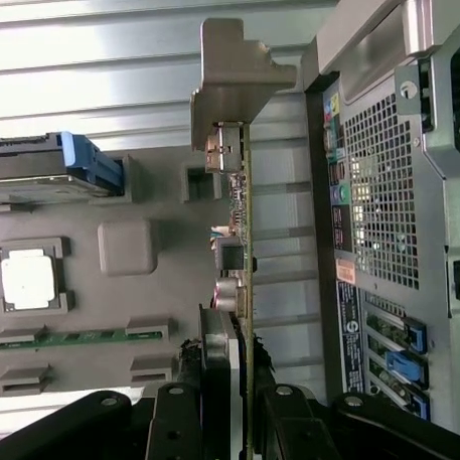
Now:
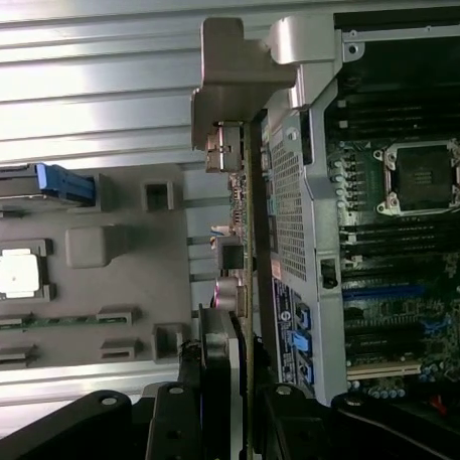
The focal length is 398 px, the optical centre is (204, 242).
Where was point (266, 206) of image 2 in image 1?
[329, 195]
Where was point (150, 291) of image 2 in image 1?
[188, 298]
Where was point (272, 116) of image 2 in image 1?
[346, 81]
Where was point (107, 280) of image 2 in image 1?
[136, 286]
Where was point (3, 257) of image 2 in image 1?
[10, 259]
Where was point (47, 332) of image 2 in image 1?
[65, 350]
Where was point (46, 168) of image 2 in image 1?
[74, 139]
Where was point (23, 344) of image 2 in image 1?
[36, 365]
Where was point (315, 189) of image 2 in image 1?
[444, 165]
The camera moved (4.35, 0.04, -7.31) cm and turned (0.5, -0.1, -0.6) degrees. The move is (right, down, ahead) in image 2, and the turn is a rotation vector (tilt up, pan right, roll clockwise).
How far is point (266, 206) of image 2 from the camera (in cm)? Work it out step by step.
In image 1: (329, 195)
Lens distortion: small
Corrected for the turn = (329, 195) rotated by (-0.5, 0.1, 0.6) degrees = (330, 200)
Shift in x = 330 − 266 = 64 px
Pixels from centre = 330 − 204 = 126 px
Depth = (focal length × move right − pixels from centre × move ahead) ÷ shift = (398 × 4.35 − 126 × (-7.31)) ÷ 64 = (1731.3 − (-921.06)) ÷ 64 = 2652.36 ÷ 64 = 41.4 cm
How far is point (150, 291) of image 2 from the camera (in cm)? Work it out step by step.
In image 1: (188, 298)
Lens distortion: small
Corrected for the turn = (188, 298) rotated by (-0.5, 0.1, 0.6) degrees = (188, 301)
Shift in x = 188 − 150 = 38 px
Pixels from centre = 188 − 204 = -16 px
Depth = (focal length × move right − pixels from centre × move ahead) ÷ shift = (398 × 4.35 − (-16) × (-7.31)) ÷ 38 = (1731.3 − 116.96) ÷ 38 = 1614.34 ÷ 38 = 42.5 cm
